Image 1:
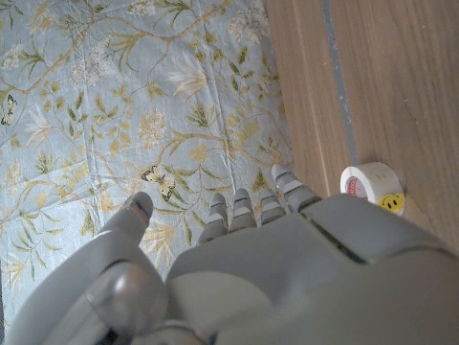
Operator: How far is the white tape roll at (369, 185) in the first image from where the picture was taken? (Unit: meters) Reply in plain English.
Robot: It's about 0.239m away.
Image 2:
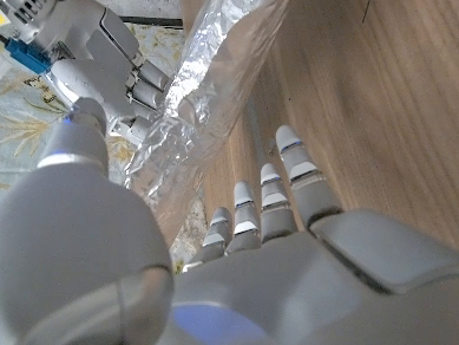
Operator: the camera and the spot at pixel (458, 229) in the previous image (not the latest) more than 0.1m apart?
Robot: yes
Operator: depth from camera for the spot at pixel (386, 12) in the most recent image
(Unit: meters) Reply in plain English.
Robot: 0.238m, roughly.
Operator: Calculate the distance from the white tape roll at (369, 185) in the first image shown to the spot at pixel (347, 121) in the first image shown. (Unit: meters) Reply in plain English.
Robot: About 0.104m apart.
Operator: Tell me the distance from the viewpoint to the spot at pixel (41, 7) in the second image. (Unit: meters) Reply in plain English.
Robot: 0.188m.
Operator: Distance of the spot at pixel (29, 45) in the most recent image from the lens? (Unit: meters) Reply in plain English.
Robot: About 0.187m from the camera.
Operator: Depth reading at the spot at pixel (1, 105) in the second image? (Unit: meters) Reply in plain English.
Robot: Looks like 0.521m.
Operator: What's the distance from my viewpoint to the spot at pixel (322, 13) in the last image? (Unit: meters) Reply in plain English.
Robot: I'd estimate 0.298m.
